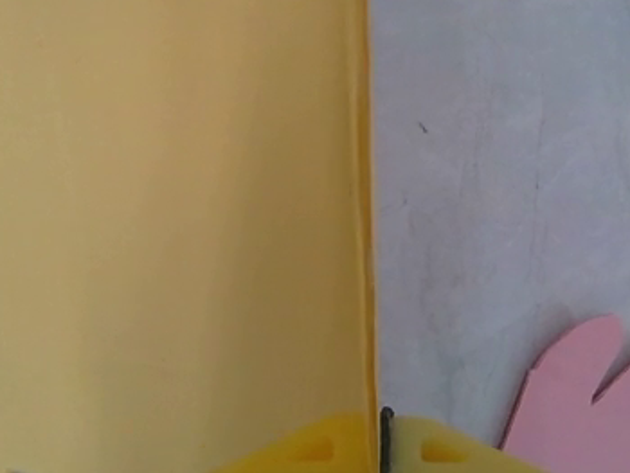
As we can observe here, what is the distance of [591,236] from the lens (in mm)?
270

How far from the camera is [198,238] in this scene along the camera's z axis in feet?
0.618

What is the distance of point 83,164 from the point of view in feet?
0.578

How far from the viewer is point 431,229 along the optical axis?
0.747 feet

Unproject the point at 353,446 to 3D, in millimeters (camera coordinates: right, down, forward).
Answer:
(5, 24, 82)

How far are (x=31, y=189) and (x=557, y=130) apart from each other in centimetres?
17.7

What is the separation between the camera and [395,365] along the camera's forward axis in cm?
22.8

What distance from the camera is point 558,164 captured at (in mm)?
254

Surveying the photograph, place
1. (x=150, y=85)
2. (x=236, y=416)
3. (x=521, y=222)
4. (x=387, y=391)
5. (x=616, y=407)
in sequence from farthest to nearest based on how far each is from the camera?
(x=616, y=407), (x=521, y=222), (x=387, y=391), (x=236, y=416), (x=150, y=85)

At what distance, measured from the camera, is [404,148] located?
21.7cm

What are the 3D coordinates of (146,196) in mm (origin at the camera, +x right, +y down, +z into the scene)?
(-42, -10, 183)

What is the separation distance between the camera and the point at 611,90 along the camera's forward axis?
26.4 centimetres

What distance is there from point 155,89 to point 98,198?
0.031 meters

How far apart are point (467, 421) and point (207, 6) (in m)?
0.163

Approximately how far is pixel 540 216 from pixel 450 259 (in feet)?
0.147

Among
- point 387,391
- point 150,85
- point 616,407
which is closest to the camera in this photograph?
point 150,85

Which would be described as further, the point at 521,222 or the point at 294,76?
the point at 521,222

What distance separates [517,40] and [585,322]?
10.7 cm

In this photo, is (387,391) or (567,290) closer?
(387,391)

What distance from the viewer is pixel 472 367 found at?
246 millimetres

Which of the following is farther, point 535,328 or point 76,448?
point 535,328

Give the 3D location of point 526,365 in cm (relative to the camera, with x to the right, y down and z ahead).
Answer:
(7.9, 4.8, 26.1)

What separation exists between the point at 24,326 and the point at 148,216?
4.0 centimetres
